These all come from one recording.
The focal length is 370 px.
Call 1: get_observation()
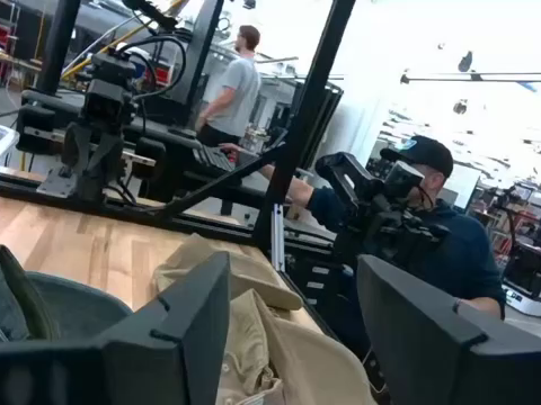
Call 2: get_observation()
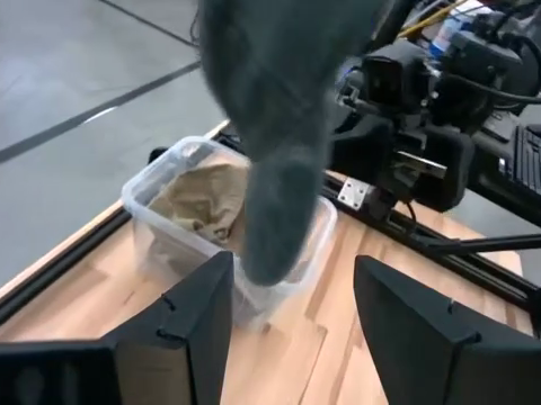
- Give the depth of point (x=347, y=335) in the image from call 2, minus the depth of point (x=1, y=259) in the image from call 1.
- 0.27 m
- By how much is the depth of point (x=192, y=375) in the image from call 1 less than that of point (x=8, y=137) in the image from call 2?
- 1.89 m
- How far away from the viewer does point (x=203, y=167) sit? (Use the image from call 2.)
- roughly 0.58 m
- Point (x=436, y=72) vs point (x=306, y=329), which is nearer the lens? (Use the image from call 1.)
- point (x=306, y=329)
